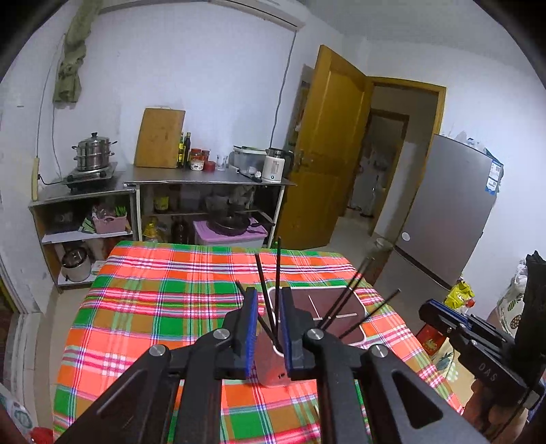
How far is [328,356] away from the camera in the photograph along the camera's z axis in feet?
0.214

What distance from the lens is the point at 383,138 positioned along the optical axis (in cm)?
299.5

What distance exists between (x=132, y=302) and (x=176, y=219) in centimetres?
133.2

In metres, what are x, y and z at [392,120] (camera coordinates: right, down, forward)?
(1.954, -1.891, 2.534)

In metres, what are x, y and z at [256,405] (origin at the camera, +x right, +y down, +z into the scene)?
(-0.021, 0.251, 0.243)

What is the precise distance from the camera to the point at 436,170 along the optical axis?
0.877 meters

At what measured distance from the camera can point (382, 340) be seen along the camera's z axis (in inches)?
15.35

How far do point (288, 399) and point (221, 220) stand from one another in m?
1.391

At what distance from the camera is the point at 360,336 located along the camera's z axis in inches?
11.10

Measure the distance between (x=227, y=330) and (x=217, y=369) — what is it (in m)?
0.021

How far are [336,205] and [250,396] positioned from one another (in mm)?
2109

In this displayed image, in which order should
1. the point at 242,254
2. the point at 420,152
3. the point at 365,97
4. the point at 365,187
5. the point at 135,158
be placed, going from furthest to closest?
the point at 365,187, the point at 420,152, the point at 365,97, the point at 135,158, the point at 242,254

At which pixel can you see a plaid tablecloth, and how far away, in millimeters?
(164, 290), 396 millimeters

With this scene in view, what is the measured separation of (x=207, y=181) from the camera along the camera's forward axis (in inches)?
47.12

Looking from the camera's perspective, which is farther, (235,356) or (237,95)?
(237,95)

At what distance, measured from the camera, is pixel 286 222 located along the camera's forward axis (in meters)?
1.843

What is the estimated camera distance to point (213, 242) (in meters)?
1.397

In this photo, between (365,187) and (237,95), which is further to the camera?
(365,187)
